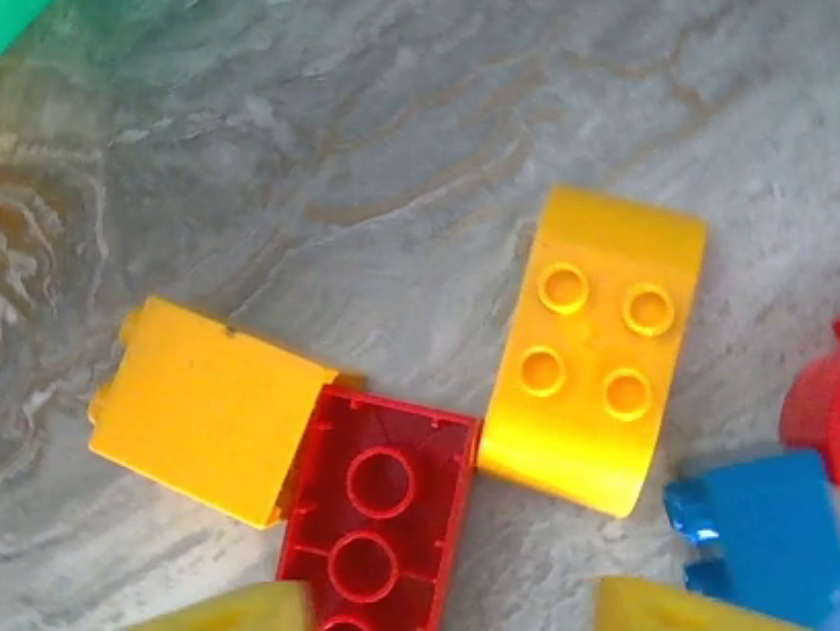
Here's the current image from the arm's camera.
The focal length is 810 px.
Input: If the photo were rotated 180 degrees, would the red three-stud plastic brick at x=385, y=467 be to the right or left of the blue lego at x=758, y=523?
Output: Right.
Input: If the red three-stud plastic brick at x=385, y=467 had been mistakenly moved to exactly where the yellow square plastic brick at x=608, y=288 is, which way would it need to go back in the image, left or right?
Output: Left.
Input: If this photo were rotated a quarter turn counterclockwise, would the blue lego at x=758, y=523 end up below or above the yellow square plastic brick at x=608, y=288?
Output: Above.
